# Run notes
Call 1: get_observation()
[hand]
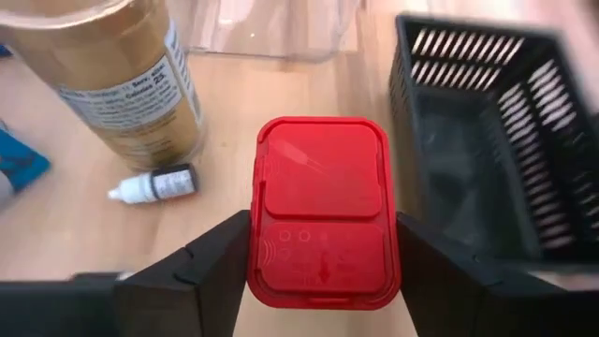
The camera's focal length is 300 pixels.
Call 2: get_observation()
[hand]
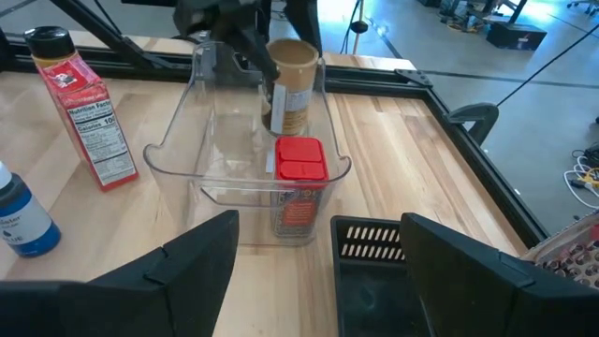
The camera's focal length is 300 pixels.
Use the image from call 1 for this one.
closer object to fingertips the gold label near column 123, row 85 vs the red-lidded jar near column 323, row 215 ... red-lidded jar
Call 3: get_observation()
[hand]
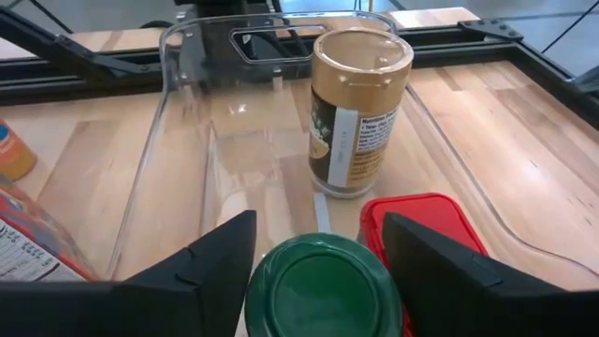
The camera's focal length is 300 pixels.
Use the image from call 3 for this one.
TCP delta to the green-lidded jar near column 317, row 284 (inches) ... 0.2 left, 0.2 down, 1.0 back
